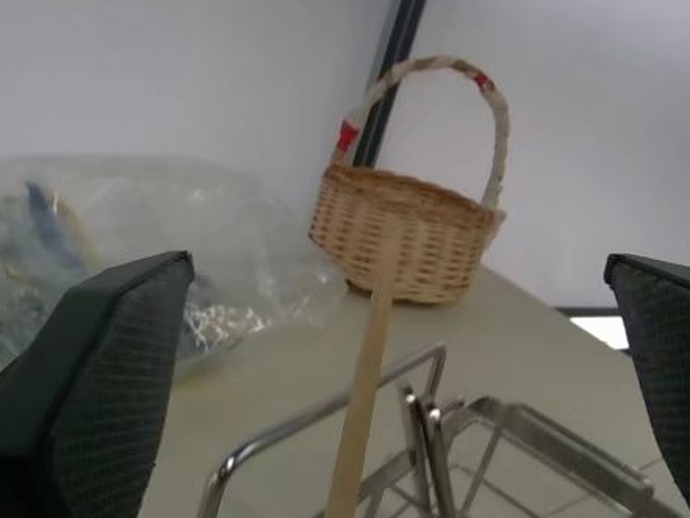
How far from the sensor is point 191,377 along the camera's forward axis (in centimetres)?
42.6

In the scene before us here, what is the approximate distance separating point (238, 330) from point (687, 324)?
38.4cm

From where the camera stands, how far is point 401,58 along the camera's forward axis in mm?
850

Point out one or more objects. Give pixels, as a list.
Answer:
- upright stick (354,445)

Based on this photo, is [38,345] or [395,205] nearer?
[38,345]

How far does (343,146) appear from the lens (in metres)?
0.652

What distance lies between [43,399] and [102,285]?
2.1 centimetres

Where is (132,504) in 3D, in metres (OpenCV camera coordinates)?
(-0.026, 0.030, 0.078)

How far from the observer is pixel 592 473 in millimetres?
229

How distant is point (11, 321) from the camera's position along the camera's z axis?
0.357 meters

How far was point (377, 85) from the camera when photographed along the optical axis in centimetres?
63.9

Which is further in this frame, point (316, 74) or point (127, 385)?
point (316, 74)

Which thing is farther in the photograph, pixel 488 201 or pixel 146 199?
pixel 488 201

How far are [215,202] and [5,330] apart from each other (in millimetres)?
174

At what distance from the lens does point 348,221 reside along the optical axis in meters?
0.621

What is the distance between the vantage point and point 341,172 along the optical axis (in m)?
0.685

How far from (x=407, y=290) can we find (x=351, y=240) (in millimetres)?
75

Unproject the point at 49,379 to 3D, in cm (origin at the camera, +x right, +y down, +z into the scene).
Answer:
(-3.0, 1.2, 6.3)
